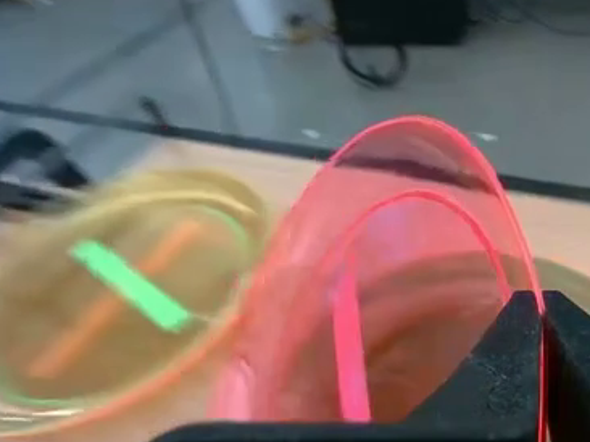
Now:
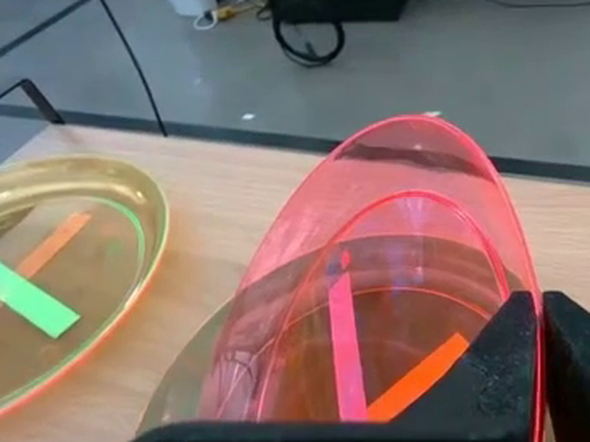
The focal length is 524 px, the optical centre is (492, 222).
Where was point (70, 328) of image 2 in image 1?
[183, 325]
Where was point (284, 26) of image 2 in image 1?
[349, 49]
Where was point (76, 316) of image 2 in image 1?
[189, 315]
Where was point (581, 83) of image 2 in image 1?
out of view
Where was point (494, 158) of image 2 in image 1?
[550, 183]
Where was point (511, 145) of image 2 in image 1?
[569, 172]
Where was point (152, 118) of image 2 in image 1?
[224, 131]
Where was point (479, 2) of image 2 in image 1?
[538, 29]
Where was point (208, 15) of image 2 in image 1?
[282, 37]
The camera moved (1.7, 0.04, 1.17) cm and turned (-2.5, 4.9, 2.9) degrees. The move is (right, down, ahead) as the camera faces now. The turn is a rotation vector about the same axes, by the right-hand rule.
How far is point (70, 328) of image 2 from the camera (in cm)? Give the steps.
In image 1: (183, 325)
Lens distortion: too large to triangulate
Estimated depth ≈ 22.0 cm
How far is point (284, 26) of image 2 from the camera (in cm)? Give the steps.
In image 1: (349, 49)
Lens distortion: small
Without the rotation = (349, 49) rotated by (2.5, -4.9, -2.9) degrees = (287, 27)
Shift in x = 287 - 284 = 3 px, too small to triangulate
Estimated depth ≈ 234.1 cm
